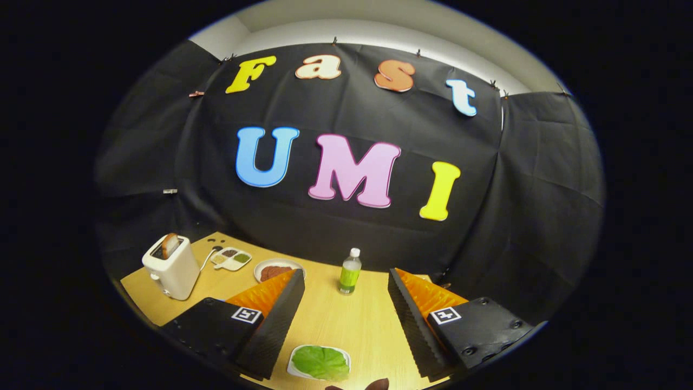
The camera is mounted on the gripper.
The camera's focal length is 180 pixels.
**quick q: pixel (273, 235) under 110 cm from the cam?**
yes

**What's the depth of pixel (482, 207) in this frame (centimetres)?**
77.9 cm

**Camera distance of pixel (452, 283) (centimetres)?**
84.2 cm

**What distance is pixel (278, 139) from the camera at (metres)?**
0.711 m

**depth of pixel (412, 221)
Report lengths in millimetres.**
791 mm

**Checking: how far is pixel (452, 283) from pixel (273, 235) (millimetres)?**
1066 mm

